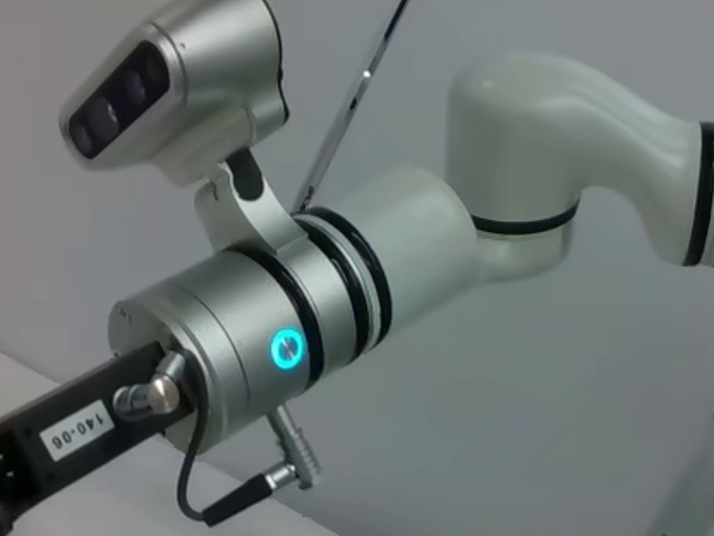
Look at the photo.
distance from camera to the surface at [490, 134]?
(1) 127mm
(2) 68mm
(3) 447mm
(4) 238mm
(3) 447mm
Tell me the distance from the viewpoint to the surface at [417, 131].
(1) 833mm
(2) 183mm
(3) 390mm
(1) 833mm
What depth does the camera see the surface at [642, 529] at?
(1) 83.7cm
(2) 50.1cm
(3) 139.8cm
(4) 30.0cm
(1) 83.7cm
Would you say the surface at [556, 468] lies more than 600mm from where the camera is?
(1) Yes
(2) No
(1) Yes
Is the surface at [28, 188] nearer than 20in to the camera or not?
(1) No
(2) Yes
(1) No
